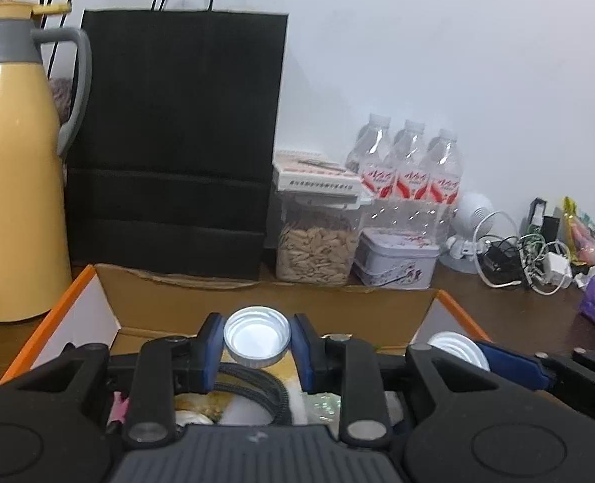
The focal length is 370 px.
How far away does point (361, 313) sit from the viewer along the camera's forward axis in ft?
1.131

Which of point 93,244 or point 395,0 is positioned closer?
point 93,244

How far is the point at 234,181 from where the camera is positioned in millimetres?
430

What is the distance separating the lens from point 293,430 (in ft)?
0.204

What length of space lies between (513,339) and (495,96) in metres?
0.423

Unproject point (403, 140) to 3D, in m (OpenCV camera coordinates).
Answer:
(0.167, -0.154, 0.553)

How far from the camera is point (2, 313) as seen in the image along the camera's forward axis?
0.906 ft

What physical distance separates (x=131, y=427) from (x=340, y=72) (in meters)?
0.549

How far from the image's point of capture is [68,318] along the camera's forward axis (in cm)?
23.0

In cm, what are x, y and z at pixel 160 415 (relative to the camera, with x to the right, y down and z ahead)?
(-2.6, 3.4, 6.4)

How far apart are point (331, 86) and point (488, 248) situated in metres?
0.403

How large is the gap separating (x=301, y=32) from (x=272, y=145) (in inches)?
8.19

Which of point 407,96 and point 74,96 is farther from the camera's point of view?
point 407,96

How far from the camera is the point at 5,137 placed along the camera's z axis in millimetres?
240

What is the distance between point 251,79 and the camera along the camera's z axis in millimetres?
391

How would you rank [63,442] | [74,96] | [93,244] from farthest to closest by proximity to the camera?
[93,244] > [74,96] > [63,442]

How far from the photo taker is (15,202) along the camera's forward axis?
0.264 meters

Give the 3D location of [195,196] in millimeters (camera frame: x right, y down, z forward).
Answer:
(-120, -53, 429)

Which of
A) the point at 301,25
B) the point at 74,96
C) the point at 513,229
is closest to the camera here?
the point at 74,96

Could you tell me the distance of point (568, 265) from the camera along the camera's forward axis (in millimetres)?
597

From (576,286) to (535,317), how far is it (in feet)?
0.818

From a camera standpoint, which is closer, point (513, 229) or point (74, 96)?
point (74, 96)

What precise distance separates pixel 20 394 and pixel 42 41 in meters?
0.344
